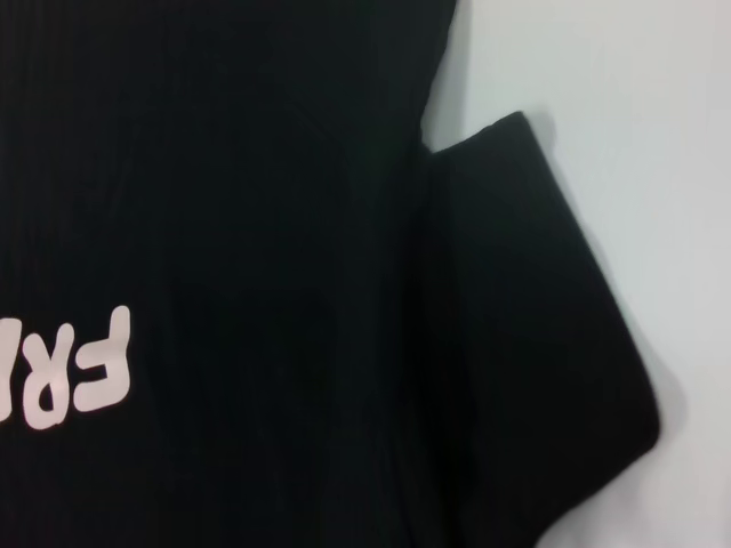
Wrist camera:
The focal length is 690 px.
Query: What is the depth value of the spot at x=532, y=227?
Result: 9.9 inches
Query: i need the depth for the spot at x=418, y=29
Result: 11.6 inches
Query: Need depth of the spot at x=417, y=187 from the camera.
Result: 10.8 inches
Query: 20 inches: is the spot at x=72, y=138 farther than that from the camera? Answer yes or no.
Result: no
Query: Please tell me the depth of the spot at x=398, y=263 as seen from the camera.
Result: 10.6 inches
